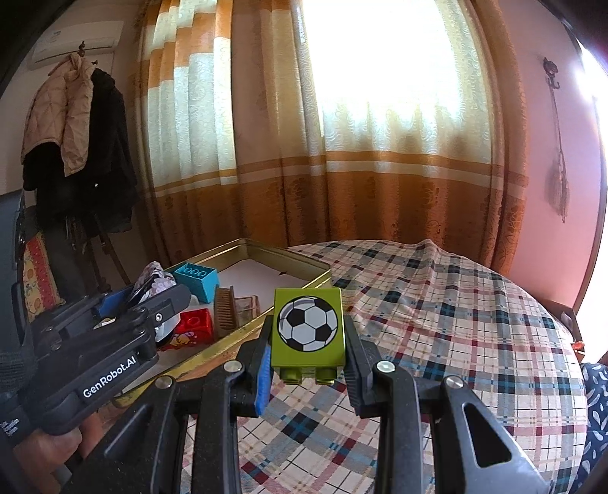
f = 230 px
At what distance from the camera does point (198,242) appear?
46.0 inches
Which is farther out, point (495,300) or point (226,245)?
point (226,245)
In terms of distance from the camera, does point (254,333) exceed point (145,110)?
no
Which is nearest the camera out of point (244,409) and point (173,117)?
point (244,409)
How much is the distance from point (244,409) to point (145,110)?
65.9 inches
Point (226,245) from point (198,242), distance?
36.0 inches
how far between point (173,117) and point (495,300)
58.1 inches
